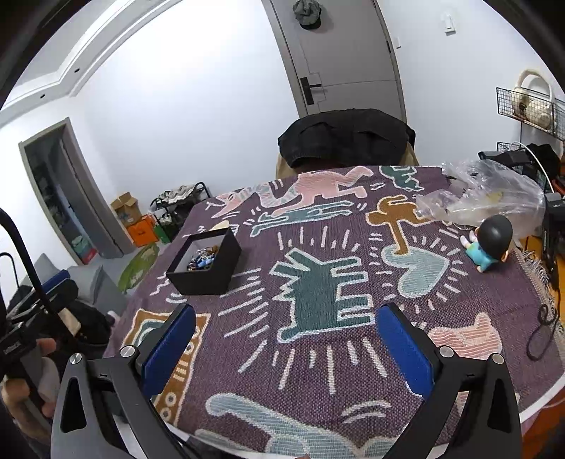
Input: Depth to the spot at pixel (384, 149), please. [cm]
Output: Estimated at 61.3cm.
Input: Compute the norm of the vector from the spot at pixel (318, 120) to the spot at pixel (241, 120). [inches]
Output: Just about 45.6in.
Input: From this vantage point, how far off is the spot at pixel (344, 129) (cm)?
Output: Approximately 67.4cm.
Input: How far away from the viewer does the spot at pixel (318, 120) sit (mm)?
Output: Depth: 707mm.
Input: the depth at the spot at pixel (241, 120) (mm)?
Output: The camera is 1587mm from the spot at pixel (241, 120).
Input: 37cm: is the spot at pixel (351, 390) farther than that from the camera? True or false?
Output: False
